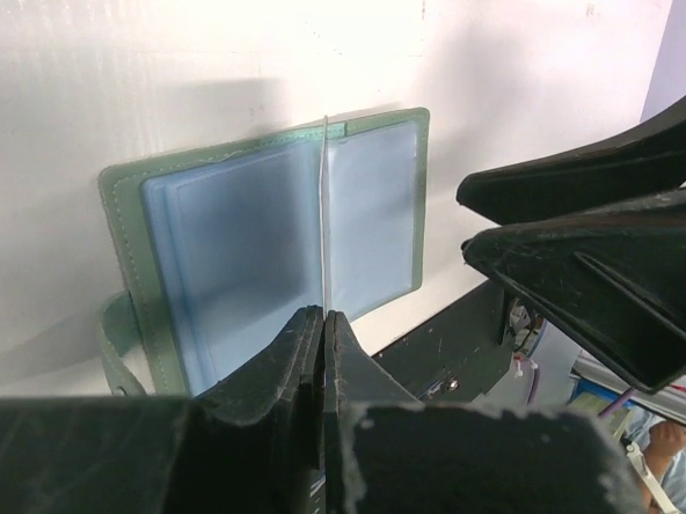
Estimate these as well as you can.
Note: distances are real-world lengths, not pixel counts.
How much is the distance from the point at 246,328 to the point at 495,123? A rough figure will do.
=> 9 inches
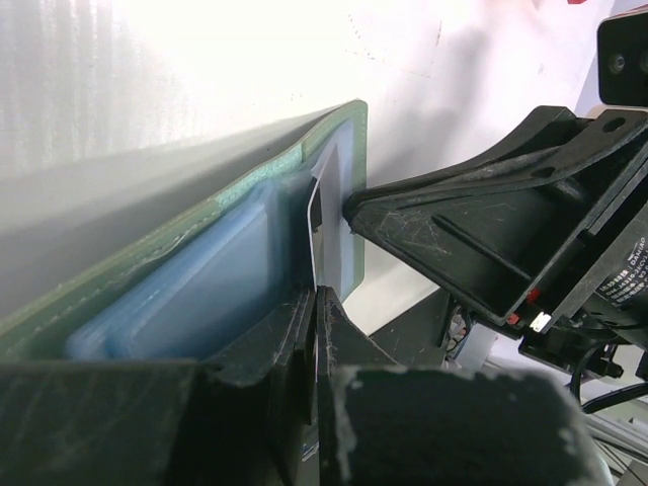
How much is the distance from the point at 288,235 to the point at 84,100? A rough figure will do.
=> 3 inches
